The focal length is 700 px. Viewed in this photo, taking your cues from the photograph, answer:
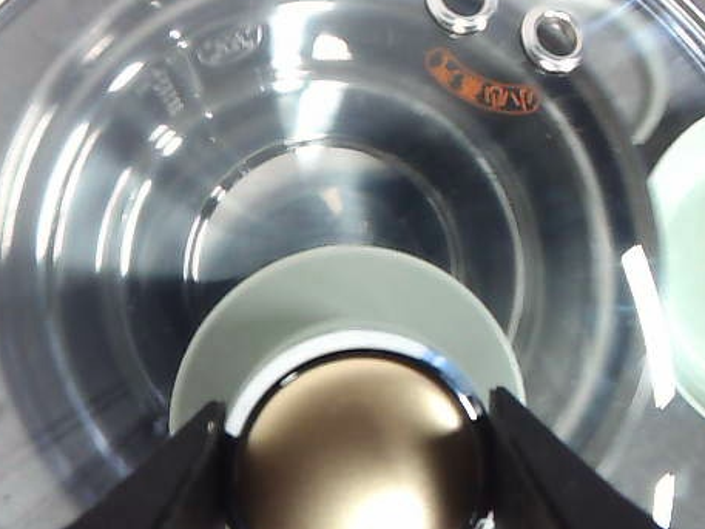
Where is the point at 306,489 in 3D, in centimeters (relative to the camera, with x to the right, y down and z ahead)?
(-0.6, 2.8, 9.0)

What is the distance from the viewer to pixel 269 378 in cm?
9.3

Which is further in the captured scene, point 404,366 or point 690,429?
point 690,429

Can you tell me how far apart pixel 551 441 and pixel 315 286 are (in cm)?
4.7

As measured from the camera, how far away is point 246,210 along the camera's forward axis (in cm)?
34.8

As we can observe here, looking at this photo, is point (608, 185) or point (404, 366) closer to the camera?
point (404, 366)

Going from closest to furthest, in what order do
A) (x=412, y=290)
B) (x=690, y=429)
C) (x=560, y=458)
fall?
(x=560, y=458)
(x=412, y=290)
(x=690, y=429)

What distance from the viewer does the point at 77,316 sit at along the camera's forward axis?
28.1cm

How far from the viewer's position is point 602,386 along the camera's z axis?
0.925ft

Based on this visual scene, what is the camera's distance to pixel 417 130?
1.080ft

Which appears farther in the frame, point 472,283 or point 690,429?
point 690,429

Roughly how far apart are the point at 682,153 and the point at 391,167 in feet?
0.591

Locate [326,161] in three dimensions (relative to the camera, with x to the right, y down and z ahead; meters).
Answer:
(-0.013, -0.052, 0.350)

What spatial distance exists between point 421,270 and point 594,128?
0.174 m

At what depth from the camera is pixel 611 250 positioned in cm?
27.8

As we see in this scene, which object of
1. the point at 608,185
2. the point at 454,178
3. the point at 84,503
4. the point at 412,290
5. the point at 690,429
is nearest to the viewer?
the point at 412,290

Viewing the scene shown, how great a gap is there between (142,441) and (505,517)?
0.216 m

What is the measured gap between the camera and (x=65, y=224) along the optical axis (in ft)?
0.889

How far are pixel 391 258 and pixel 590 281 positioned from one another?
0.191 m

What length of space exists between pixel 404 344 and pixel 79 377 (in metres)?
0.213

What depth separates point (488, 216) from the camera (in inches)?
13.50

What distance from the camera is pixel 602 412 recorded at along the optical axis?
0.917ft

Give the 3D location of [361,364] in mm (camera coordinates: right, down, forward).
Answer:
(1, 13, 92)
